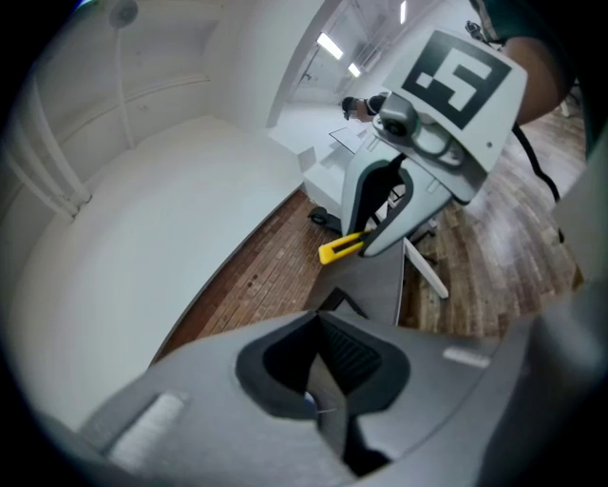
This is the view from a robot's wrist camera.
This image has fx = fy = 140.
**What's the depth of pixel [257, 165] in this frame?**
4.5 feet.

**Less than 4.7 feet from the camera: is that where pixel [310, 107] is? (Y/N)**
N.

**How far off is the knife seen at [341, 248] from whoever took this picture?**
0.4 feet.

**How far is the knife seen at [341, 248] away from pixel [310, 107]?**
14.7 feet.

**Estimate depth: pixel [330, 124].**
9.4 feet.

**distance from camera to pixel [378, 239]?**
0.4 feet.

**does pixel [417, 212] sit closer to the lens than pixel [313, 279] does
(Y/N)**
Y.

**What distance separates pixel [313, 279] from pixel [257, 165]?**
4.3 feet.

